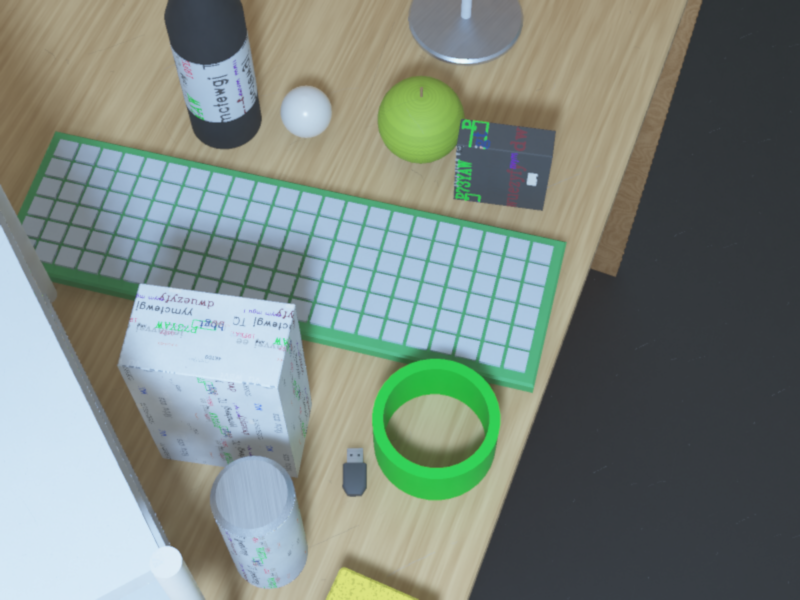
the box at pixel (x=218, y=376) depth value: 79.8 cm
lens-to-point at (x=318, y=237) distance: 102.2 cm
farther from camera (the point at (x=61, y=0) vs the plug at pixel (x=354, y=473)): The point at (x=61, y=0)
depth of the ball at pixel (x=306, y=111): 104.7 cm
